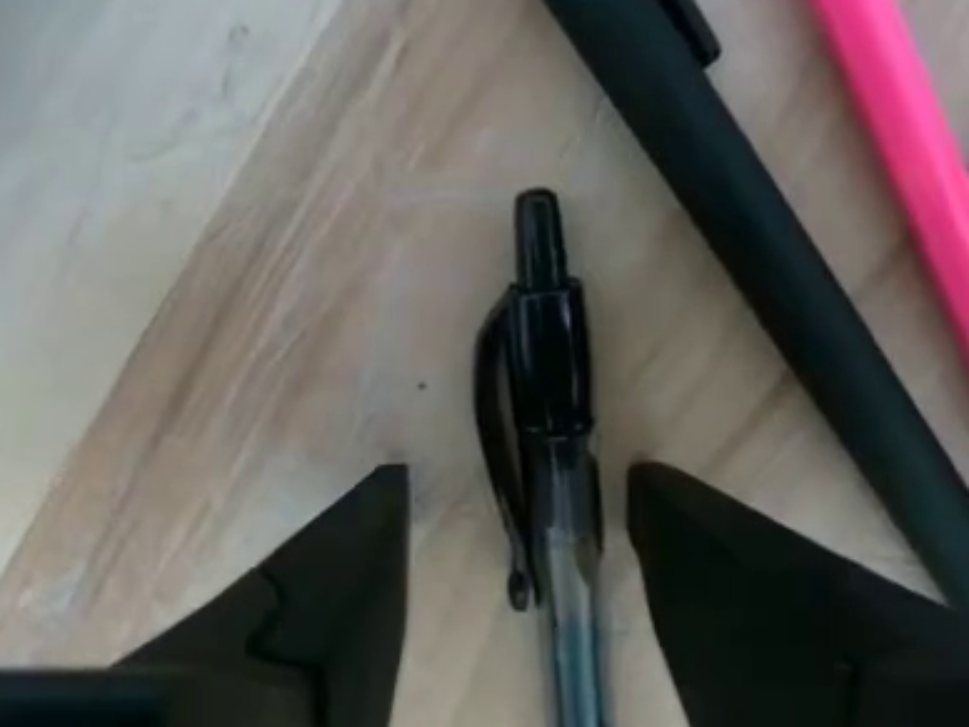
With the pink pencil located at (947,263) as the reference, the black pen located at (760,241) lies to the left in the picture.
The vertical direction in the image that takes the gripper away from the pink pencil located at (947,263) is down.
